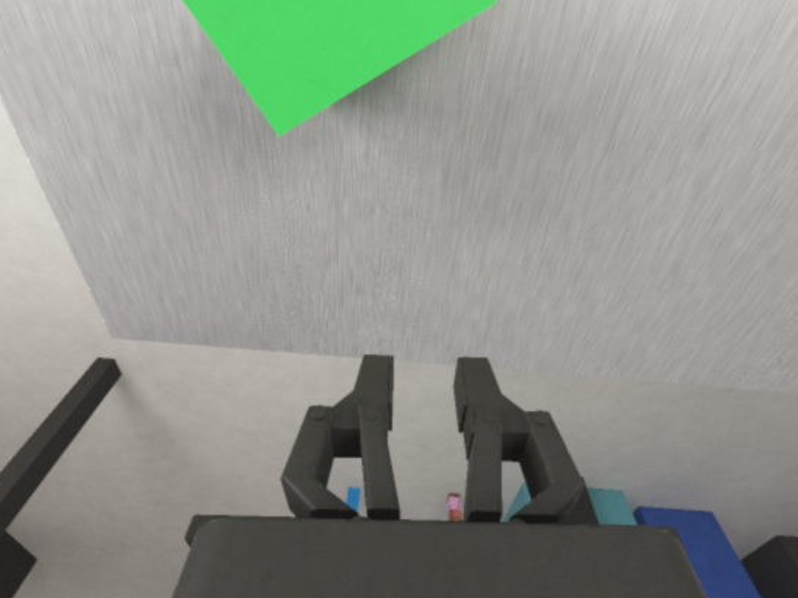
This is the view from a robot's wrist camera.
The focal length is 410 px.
How far apart sideways are the gripper tips and the block, and in what direction?
3.3 centimetres to the left
Which is more near to the fingers, the surface at [781, 24] or the surface at [552, 210]?
The surface at [552, 210]
What's the approach-axis offset to the block from the fingertips?
6.6 centimetres
